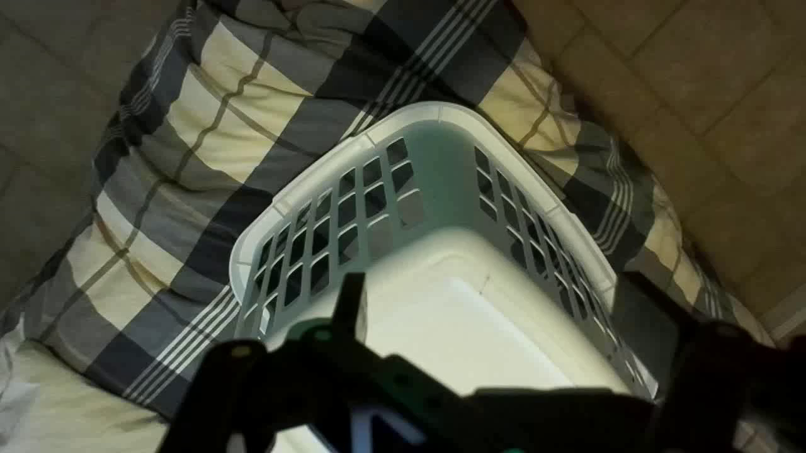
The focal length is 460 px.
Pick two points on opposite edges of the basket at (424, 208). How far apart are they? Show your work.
Actual size: about 46.5 cm
Edges: (236, 242), (598, 250)
Size in the image = sqrt((598 - 236)^2 + (250 - 242)^2) = 362 px
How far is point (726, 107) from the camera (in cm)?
128.0
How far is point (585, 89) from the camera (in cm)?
128.0
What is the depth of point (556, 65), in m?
1.254
